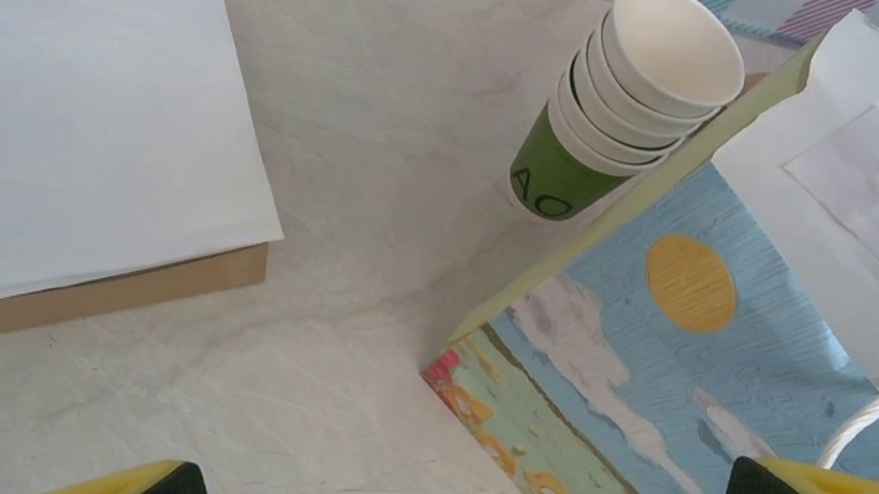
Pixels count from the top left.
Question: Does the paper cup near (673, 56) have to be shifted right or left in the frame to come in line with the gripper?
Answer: Left

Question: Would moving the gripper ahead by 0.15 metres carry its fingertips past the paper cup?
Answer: No

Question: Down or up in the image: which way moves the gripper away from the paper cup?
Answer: Down

